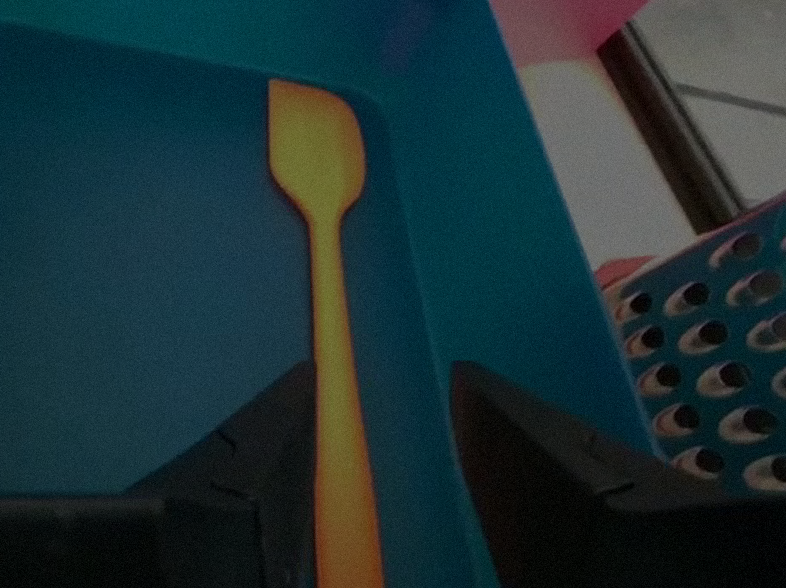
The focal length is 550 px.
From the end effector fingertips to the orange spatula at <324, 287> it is eight centimetres.
